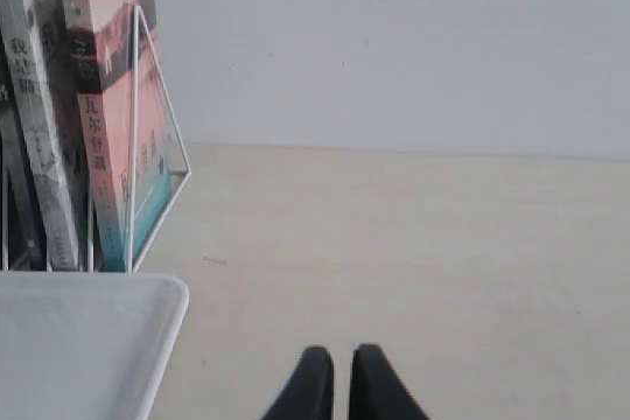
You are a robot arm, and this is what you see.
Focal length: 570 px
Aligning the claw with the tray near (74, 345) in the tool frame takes 18.0 cm left and 13.3 cm down.
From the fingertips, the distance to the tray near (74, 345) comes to 32.7 cm.
